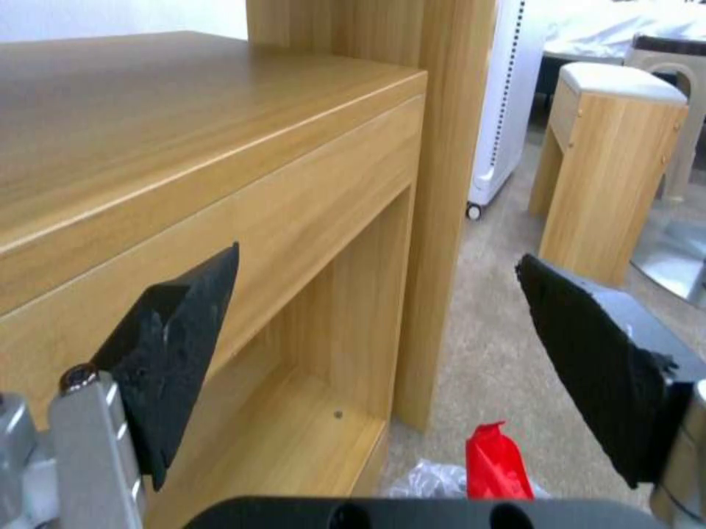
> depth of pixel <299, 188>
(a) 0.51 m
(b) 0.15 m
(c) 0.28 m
c
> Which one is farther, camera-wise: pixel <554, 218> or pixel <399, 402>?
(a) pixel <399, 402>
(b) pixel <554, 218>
b
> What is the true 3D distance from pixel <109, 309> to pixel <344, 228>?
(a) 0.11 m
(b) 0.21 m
b
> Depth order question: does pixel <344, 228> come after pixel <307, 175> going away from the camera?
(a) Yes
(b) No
a
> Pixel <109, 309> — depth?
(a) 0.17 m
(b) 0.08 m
a
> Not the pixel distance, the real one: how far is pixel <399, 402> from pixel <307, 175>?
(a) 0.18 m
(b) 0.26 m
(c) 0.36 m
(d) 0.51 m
d
